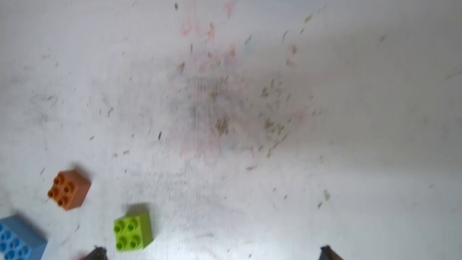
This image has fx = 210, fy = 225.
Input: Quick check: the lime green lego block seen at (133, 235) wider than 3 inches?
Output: No
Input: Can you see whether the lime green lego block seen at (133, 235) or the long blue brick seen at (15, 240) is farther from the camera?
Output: The long blue brick
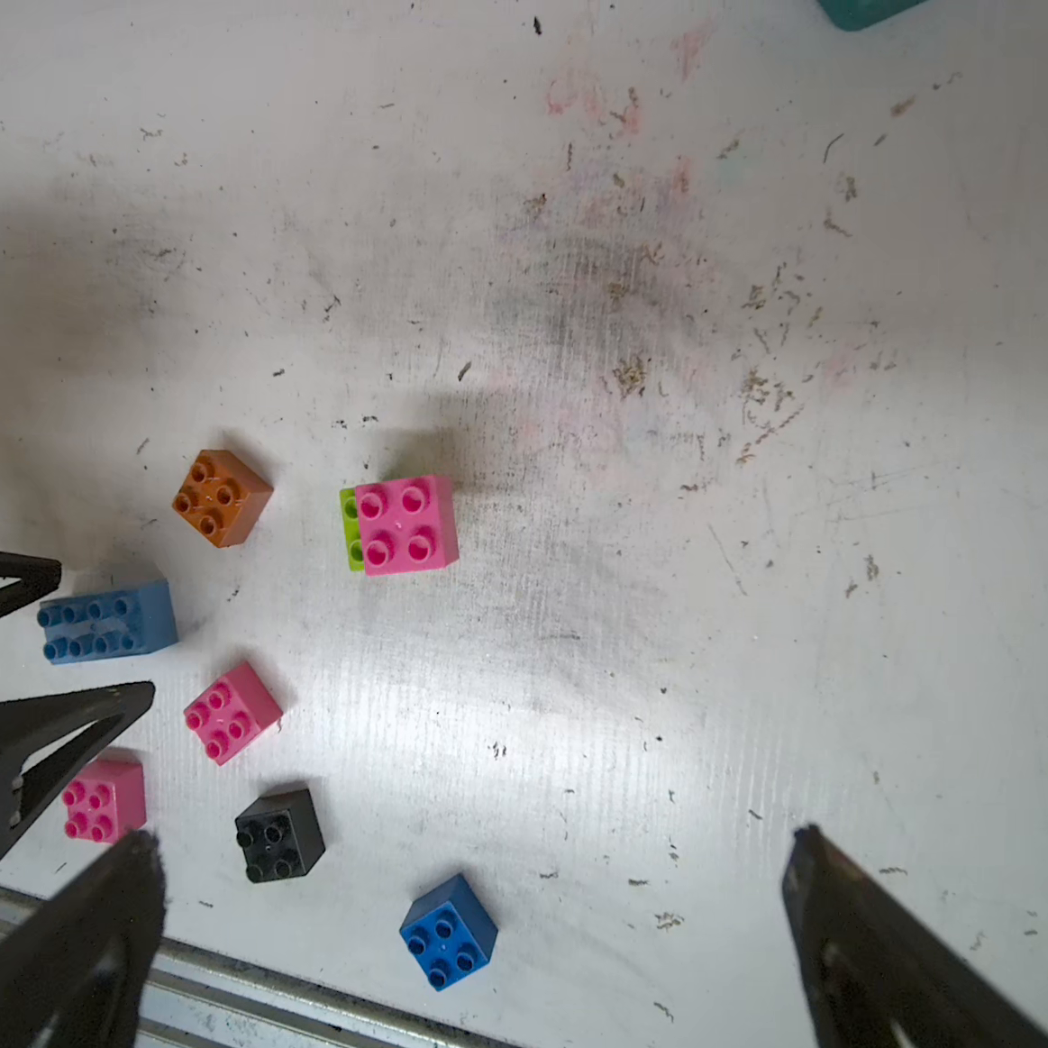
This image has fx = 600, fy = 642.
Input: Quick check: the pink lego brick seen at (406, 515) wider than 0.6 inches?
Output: Yes
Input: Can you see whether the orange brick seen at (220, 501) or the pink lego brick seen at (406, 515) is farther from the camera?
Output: The orange brick
